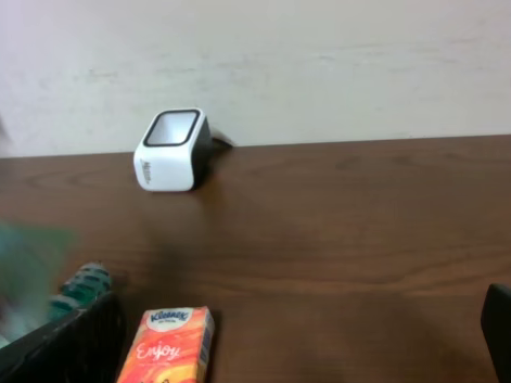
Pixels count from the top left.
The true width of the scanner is 11.5 cm.
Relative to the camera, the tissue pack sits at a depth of 24.6 cm.
